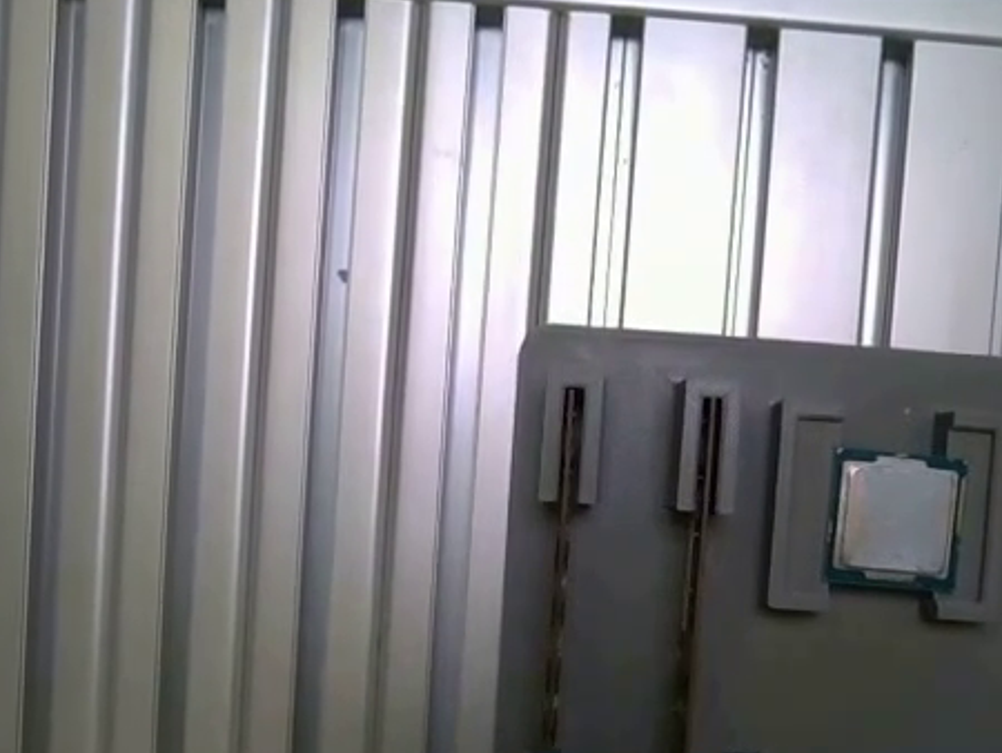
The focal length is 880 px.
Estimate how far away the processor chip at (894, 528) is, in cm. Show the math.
Real span ≈ 3.7 cm
Endpoints: (889, 587), (901, 454)
Span in pixels = √((901 - 889)² + (587 - 454)²) = 134 px
Distance from the camera = focal length · real span / span in pixels = 880 · 3.7 / 134 = 24.3 cm
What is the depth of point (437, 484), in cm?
25.7
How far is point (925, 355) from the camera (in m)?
0.25
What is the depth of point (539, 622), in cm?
25.1
